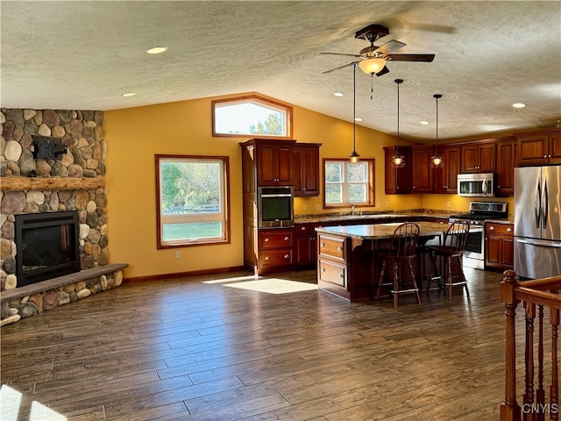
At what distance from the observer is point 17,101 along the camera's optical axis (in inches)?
204

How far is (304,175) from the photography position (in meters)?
8.14

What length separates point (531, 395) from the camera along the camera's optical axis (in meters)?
2.40

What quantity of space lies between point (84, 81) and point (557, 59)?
16.7 ft

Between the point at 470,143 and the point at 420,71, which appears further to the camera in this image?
the point at 470,143

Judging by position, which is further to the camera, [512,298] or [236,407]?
[236,407]

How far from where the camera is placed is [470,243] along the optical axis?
306 inches

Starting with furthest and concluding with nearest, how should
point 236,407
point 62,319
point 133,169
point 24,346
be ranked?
point 133,169 > point 62,319 > point 24,346 > point 236,407

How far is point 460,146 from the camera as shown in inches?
327

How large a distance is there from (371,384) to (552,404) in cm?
125

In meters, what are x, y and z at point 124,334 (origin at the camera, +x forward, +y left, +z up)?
(4.53, 1.61, -1.29)

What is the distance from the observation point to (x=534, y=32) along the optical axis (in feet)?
13.7

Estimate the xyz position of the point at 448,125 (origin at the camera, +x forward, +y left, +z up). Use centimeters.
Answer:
(805, -310, 156)

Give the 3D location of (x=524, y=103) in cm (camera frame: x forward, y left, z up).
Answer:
(641, -359, 156)

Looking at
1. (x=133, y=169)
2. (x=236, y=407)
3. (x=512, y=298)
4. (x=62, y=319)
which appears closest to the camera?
(x=512, y=298)

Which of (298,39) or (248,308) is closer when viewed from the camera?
(298,39)

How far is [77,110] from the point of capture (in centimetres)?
636

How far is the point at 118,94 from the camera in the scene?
221 inches

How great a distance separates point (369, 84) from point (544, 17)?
283 centimetres

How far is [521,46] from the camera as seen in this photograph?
4.52m

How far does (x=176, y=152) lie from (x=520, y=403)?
19.6ft

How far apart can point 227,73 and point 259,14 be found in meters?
2.13

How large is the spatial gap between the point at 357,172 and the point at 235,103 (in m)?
3.01
